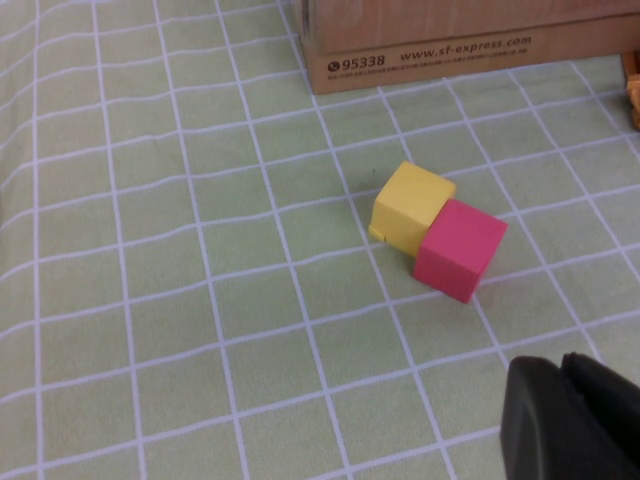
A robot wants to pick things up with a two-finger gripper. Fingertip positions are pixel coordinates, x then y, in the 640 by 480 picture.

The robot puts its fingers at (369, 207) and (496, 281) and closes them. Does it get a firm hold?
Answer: Yes

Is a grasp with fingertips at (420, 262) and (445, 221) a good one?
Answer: No

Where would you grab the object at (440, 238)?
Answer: [[404, 289], [460, 197]]

